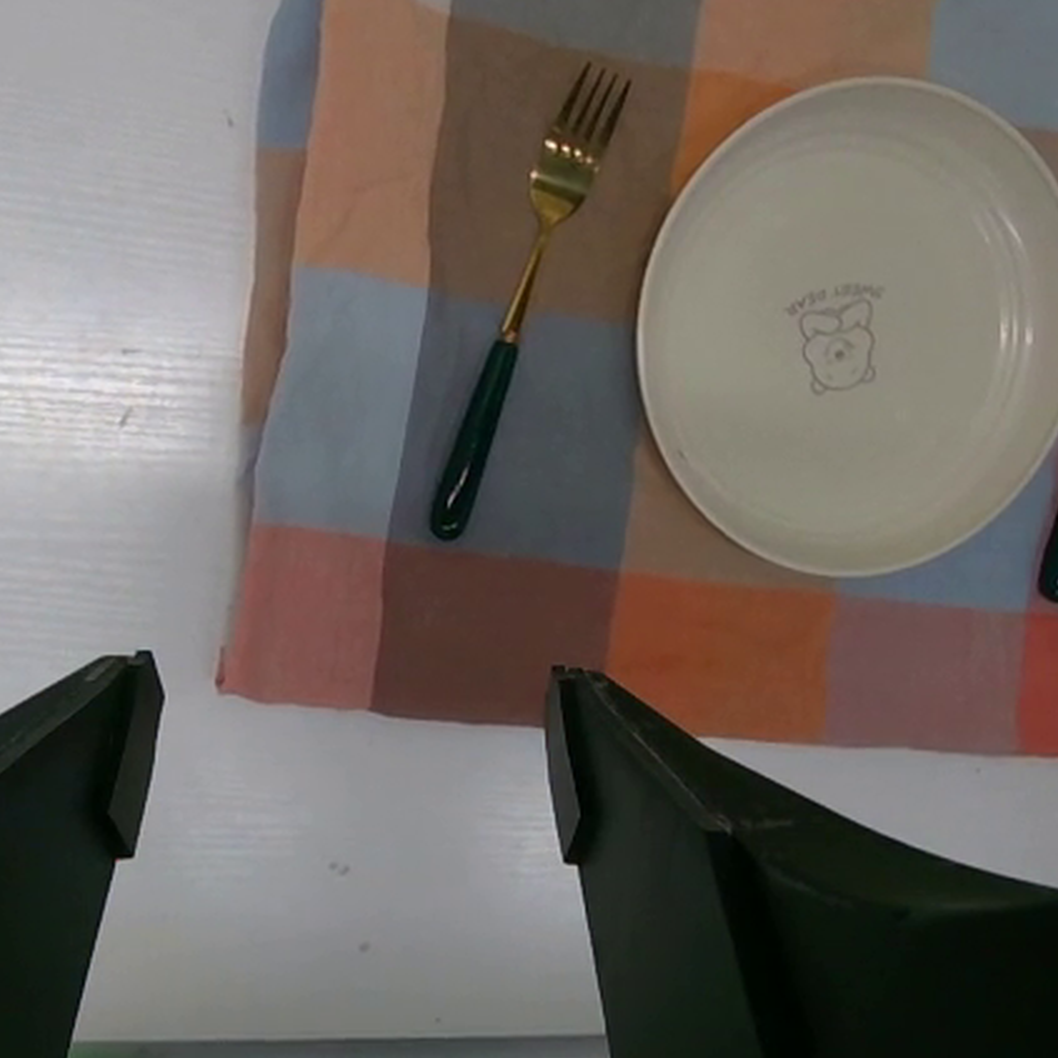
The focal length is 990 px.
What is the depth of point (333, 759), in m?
0.423
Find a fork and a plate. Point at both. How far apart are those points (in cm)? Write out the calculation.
Fork: pixel (576, 141), depth ≈ 38.5 cm
Plate: pixel (861, 336), depth ≈ 41.9 cm
Offset across the image ≈ 14.6 cm
Depth offset = 41.9 - 38.5 = 3.4 cm
Straight-line distance = √(offset across the image² + depth offset²) = √(14.6² + 3.4²) = 15.0 cm
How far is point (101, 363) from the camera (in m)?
0.382
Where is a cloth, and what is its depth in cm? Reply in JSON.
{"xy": [416, 81], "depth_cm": 36.8}
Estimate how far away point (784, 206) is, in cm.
40.3
